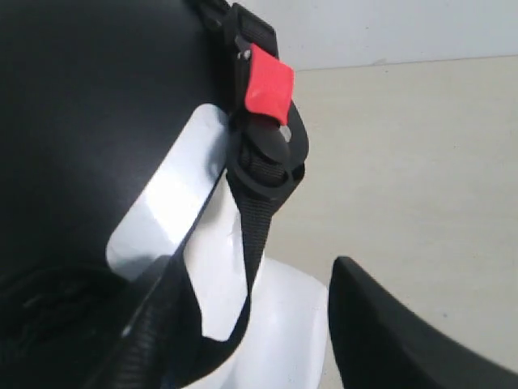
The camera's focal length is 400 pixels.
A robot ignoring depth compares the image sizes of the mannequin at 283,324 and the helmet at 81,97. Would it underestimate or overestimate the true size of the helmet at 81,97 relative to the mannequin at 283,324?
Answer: Overestimate.
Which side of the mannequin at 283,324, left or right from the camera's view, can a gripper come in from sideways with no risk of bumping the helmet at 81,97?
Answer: Right.
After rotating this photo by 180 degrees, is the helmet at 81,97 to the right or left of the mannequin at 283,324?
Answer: Right.
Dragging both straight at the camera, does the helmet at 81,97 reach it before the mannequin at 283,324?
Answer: Yes.
